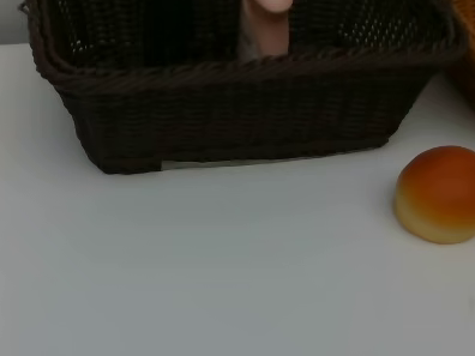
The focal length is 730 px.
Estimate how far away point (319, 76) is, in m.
0.483
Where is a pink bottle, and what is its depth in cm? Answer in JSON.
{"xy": [270, 7], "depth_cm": 52.2}
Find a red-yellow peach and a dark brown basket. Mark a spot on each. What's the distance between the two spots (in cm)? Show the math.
Red-yellow peach: pixel (444, 197), depth: about 48.9 cm
Dark brown basket: pixel (245, 103), depth: about 50.1 cm
Offset across the image: about 14.7 cm
Depth offset = 50.1 - 48.9 = 1.2 cm
Total distance = sqrt(offset across the image^2 + depth offset^2) = sqrt(14.7^2 + 1.2^2) = 14.7 cm
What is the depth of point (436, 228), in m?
0.500
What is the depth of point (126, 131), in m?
0.507
